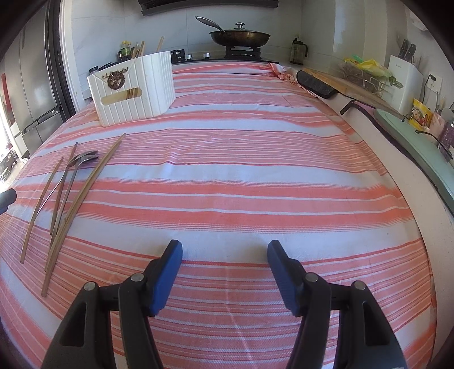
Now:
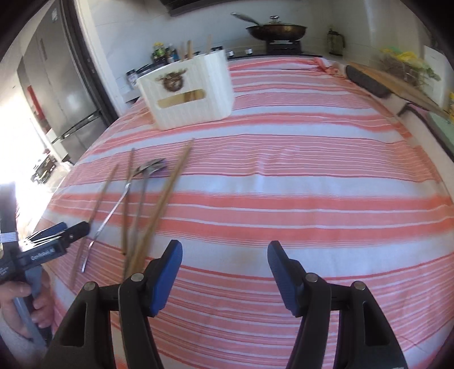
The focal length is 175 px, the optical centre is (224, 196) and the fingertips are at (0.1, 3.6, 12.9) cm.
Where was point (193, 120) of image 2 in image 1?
[131, 117]
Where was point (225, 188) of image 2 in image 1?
[136, 175]
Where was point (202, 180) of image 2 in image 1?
[120, 169]
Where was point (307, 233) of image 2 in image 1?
[202, 216]
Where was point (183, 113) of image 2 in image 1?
[123, 110]
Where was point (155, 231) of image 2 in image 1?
[76, 213]
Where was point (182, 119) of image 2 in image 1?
[122, 116]
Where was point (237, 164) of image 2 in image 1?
[154, 154]
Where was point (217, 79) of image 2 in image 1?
[154, 79]
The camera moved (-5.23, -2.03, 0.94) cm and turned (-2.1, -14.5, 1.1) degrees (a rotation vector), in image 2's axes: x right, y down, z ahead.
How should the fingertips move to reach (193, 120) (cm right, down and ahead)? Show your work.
In image 1: (131, 117)
Lens distortion: too large to triangulate
Depth ≈ 30.4 cm
Right of the camera ≈ -5.7 cm
Down from the camera ≈ -14.3 cm
From the fingertips = (right, down, depth) − fingertips = (-5.7, -14.3, 30.4) − (0.1, 3.6, 12.9) = (-5.8, -17.9, 17.5) cm
Would closing now pinch that exact spot? no
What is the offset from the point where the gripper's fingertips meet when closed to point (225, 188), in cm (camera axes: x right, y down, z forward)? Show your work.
In image 1: (136, 175)
Lens distortion: too large to triangulate
Depth ≈ 18.8 cm
Right of the camera = (x − centre x) × depth ÷ focal length = (225 − 224) × 18.8 ÷ 175 = 0.1 cm
Down from the camera = (y − centre y) × depth ÷ focal length = (188 − 196) × 18.8 ÷ 175 = -0.9 cm
From the fingertips = (right, down, depth) − fingertips = (0.1, -0.9, 18.8) − (0.1, 3.6, 12.9) = (0.0, -4.5, 5.9) cm
Would closing now pinch that exact spot? no
